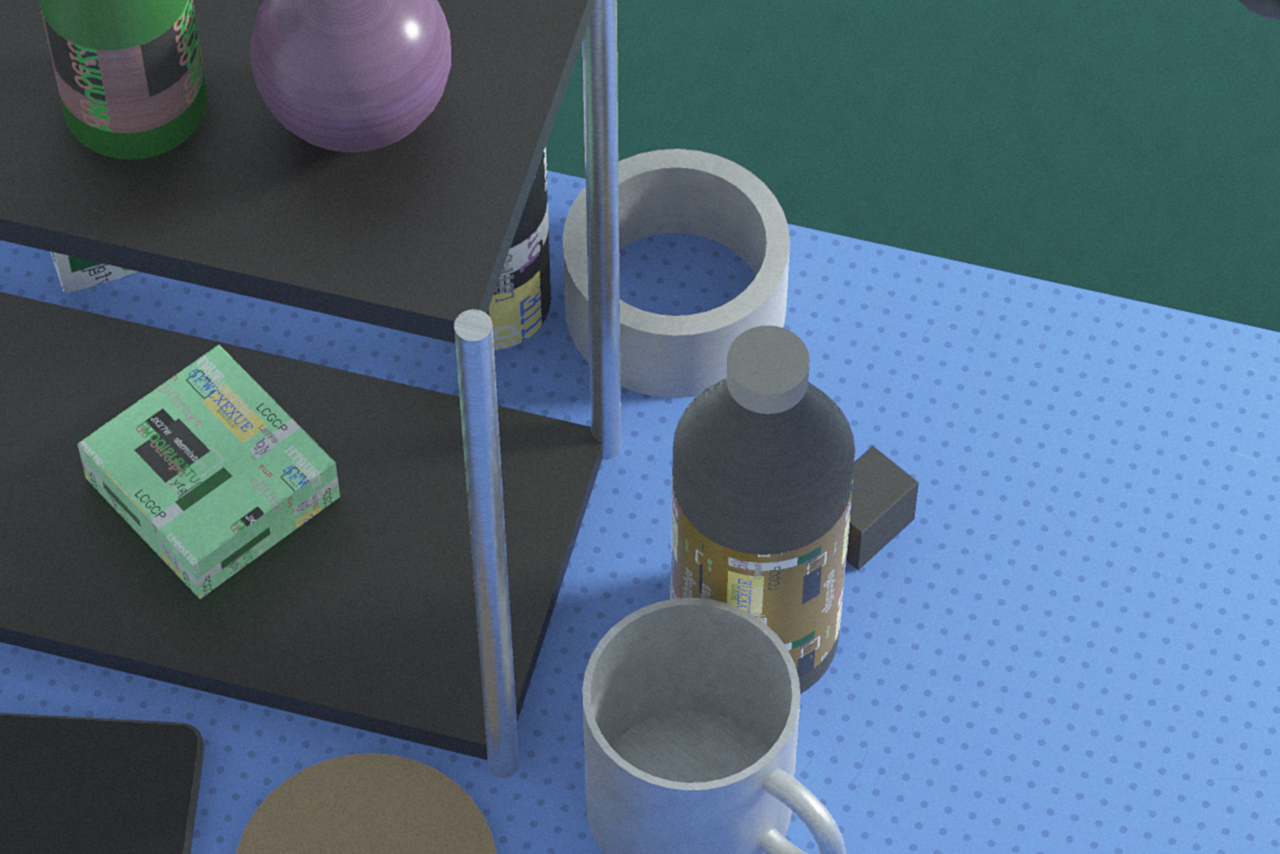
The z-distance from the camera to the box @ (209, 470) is 5 ft.
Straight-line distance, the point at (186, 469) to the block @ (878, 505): 1 ft.
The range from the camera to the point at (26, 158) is 4 ft.
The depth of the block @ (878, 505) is 5 ft.
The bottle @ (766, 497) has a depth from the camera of 5 ft.
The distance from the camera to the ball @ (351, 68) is 4 ft.
